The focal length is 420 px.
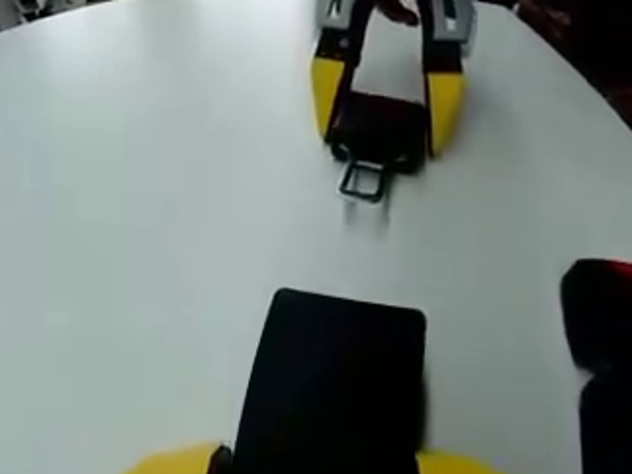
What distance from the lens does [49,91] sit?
0.325 meters

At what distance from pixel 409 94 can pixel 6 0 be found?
4048 millimetres

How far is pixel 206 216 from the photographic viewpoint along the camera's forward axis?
201 mm

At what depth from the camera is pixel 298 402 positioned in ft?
0.339

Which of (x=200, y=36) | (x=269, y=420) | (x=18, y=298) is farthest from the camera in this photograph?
(x=200, y=36)

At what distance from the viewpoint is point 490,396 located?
137 millimetres

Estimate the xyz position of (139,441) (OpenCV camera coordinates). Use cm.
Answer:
(-6.2, 7.1, 12.3)

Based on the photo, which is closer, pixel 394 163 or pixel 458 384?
pixel 458 384

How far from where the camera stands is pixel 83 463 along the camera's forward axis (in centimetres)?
11.5

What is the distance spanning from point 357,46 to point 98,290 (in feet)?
0.649

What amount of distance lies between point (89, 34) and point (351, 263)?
0.507m

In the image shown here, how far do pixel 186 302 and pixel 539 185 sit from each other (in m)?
0.207

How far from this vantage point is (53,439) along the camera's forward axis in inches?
4.70

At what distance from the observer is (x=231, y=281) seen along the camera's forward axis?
0.174 metres

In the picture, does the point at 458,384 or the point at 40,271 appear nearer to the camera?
the point at 458,384

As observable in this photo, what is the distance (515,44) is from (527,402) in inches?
17.10

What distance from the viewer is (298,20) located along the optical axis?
0.425m

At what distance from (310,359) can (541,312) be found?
11.4 centimetres

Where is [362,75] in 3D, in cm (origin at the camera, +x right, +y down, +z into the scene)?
(3.8, -13.1, 31.7)

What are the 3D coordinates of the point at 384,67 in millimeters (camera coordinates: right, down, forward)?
(58, -145, 330)

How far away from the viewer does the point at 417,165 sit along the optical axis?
0.230 meters

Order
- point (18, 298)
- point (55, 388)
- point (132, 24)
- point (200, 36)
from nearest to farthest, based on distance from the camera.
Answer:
1. point (55, 388)
2. point (18, 298)
3. point (200, 36)
4. point (132, 24)
